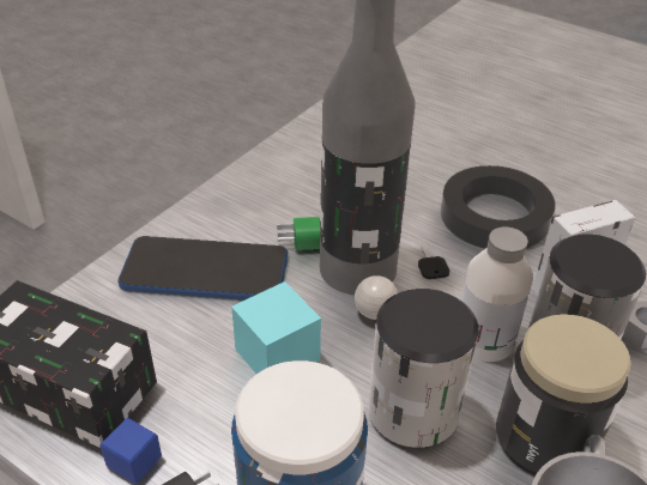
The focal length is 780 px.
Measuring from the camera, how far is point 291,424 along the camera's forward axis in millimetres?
476

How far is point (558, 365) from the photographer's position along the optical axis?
1.754 ft

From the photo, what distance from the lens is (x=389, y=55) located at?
0.60m

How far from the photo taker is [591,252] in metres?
0.62

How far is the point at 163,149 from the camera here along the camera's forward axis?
6.660ft

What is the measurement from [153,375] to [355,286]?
204 millimetres

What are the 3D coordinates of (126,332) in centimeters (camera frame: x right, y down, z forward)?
(-15.5, 7.1, 60.5)

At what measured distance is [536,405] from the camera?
0.54 meters

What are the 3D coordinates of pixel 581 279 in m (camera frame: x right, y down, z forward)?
(0.197, 0.029, 0.594)

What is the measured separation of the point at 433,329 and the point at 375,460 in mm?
121

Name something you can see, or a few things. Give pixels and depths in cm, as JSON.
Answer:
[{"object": "box", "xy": [58, 361], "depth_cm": 58.1}, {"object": "charger", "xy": [302, 232], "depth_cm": 76.5}, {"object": "bottle", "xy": [366, 139], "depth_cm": 62.3}, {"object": "jar", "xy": [561, 389], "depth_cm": 52.4}]

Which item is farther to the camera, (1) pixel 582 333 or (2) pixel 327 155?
(2) pixel 327 155

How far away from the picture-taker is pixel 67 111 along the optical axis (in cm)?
216.2

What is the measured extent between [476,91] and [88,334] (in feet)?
2.09

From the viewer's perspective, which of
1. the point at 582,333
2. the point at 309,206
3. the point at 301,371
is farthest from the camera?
the point at 309,206

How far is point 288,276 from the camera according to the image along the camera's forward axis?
753 mm

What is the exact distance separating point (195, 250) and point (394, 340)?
11.49 inches
